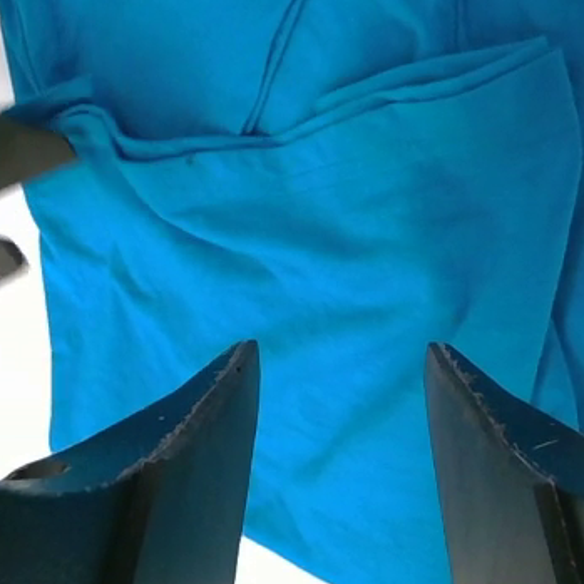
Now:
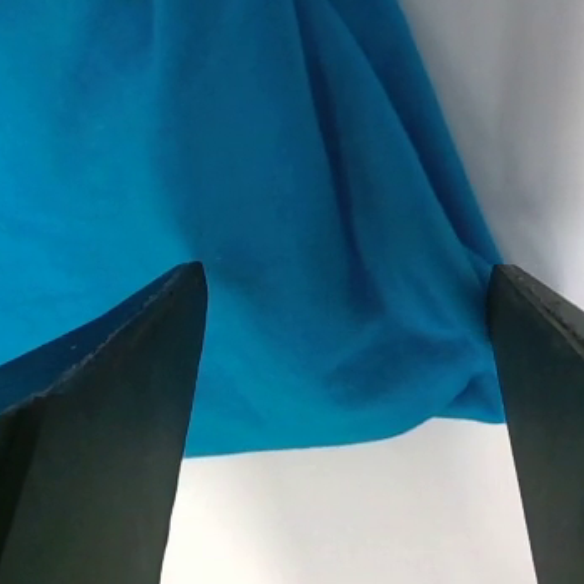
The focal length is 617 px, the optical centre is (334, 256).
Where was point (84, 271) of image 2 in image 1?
[408, 408]
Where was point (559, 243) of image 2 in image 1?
out of view
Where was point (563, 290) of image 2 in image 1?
out of view
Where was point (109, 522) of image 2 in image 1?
on the gripper
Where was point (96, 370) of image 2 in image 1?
on the gripper
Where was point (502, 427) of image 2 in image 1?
out of view
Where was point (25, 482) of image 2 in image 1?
on the gripper
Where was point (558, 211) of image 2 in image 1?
out of view
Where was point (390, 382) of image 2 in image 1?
out of view
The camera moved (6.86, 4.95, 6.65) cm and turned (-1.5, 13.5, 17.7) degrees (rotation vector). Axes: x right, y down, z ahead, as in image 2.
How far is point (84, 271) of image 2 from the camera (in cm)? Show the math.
In image 1: (408, 408)
Lens distortion: small
Corrected for the turn = (408, 408) rotated by (1.5, -13.5, -17.7) degrees = (304, 383)
Parallax in x = 304 - 84 = 220 px
Pixels from centre = 304 - 334 = -30 px
Depth = (focal length * move right - pixels from centre * move ahead) / parallax = (617 * 6.86 - (-30) * 6.65) / 220 = (4232.62 - (-199.5)) / 220 = 4432.12 / 220 = 20.1 cm
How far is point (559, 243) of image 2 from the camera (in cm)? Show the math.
In image 1: out of view, so can't triangulate
Depth: about 18.1 cm
